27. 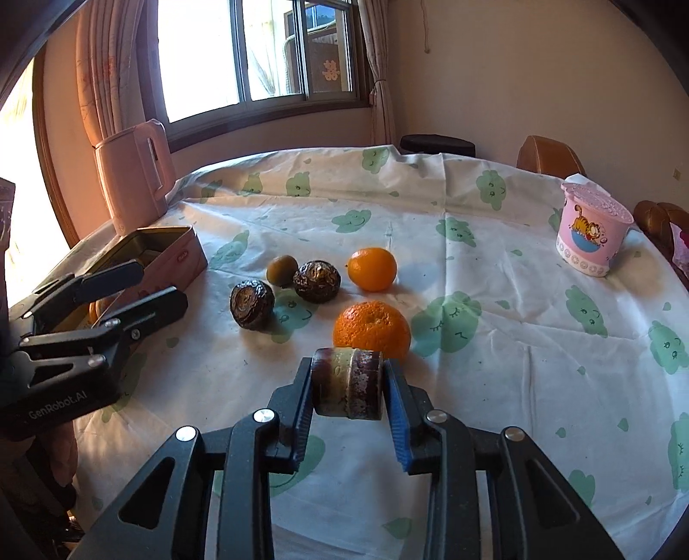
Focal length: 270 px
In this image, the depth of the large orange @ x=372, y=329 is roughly 5.6 inches.
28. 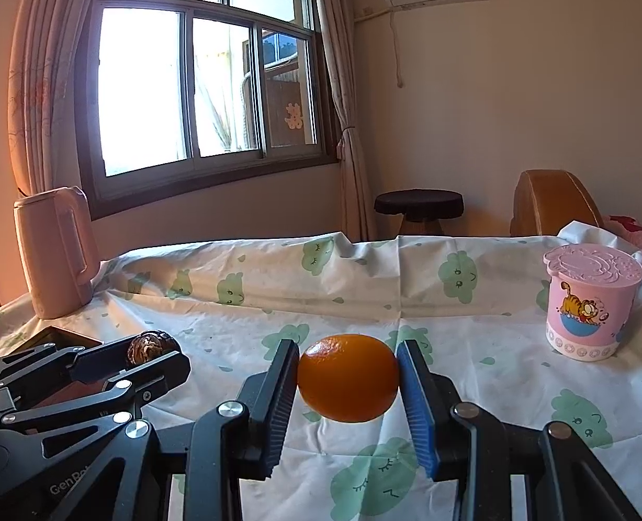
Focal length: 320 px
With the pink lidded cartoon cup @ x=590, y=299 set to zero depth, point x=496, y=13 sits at 53.6 inches.
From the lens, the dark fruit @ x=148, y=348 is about 6.2 inches away.
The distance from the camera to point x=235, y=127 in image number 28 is 68.4 inches.
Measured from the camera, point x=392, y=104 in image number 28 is 89.7 inches away.
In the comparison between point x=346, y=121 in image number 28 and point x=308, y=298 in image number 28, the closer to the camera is point x=308, y=298 in image number 28.
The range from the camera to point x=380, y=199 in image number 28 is 81.9 inches.
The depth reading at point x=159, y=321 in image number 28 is 14.7 inches.
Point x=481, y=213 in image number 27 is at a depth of 12.0 inches.
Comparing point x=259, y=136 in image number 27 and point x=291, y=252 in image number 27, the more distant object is point x=259, y=136 in image number 27.
